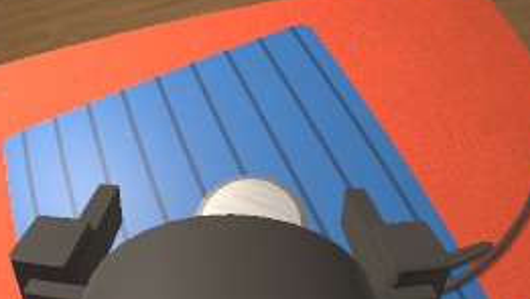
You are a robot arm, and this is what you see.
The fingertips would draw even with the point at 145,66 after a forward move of 267 millimetres.
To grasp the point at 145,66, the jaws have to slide left.
